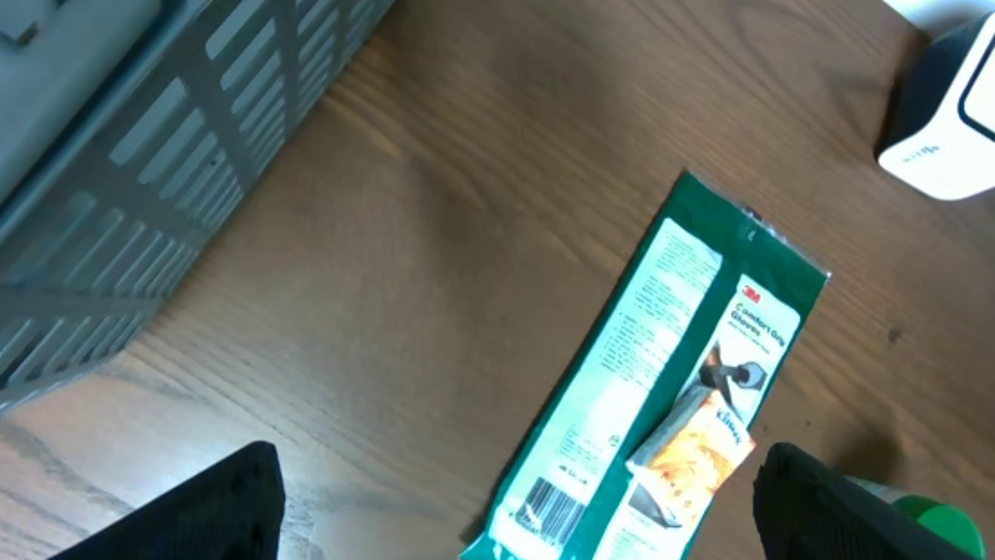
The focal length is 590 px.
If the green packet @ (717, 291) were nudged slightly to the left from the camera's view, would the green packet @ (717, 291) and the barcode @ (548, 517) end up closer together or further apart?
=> closer together
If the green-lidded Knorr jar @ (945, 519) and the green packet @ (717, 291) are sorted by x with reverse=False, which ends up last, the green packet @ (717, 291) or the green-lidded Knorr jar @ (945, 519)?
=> the green-lidded Knorr jar
